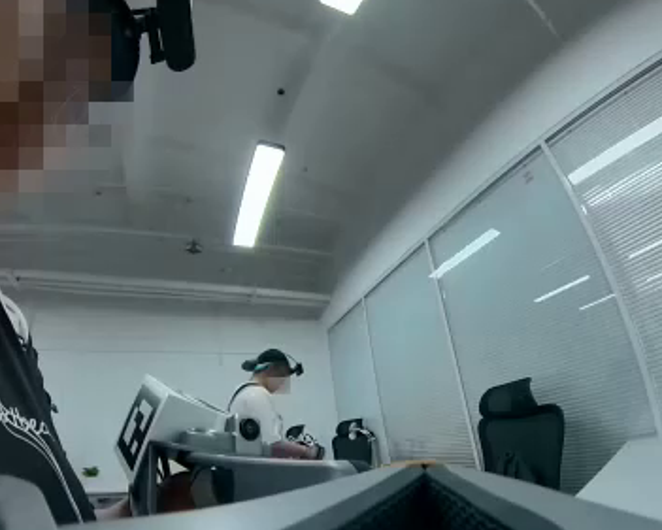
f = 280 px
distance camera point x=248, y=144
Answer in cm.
303.5 cm.

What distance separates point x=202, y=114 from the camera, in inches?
108.0 in.

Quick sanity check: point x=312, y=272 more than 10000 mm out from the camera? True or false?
False.

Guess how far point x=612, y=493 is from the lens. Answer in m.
0.341 m.

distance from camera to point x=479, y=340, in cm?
155.4 cm.

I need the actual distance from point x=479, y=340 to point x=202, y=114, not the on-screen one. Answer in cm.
311.9 cm.

